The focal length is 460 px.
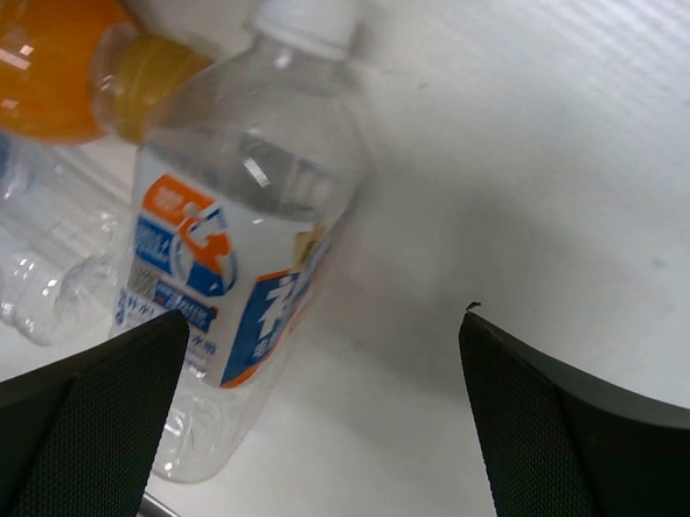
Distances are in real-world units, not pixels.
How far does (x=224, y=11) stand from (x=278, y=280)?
10.4cm

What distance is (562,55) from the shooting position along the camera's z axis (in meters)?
0.143

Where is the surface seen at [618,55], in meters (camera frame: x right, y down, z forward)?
(0.082, -0.061, 0.139)

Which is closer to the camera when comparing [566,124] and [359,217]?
[566,124]

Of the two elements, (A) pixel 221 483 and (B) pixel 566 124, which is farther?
(A) pixel 221 483

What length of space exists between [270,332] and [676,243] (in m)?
0.140

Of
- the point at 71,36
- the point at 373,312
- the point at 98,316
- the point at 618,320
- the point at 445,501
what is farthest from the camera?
the point at 98,316

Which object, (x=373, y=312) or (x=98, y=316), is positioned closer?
(x=373, y=312)

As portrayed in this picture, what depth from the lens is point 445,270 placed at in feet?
0.593

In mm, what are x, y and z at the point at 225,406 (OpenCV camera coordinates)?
(-65, 81, 248)

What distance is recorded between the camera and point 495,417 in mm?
113

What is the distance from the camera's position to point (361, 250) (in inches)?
7.42

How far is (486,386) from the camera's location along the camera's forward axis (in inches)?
4.75

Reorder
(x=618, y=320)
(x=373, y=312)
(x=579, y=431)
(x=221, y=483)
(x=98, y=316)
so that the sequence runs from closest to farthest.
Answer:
1. (x=579, y=431)
2. (x=618, y=320)
3. (x=373, y=312)
4. (x=98, y=316)
5. (x=221, y=483)

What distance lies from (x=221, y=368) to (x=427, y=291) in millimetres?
86

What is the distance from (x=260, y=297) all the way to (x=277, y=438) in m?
0.135

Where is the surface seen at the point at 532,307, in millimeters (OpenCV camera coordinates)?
(72, 19, 176)

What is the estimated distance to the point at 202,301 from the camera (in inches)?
5.62

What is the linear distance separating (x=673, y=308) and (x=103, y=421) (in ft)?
0.593

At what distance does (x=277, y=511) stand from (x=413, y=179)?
21.7cm

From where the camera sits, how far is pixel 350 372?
0.701 feet

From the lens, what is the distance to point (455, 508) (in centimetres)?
22.6

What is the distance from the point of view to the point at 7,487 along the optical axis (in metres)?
0.070
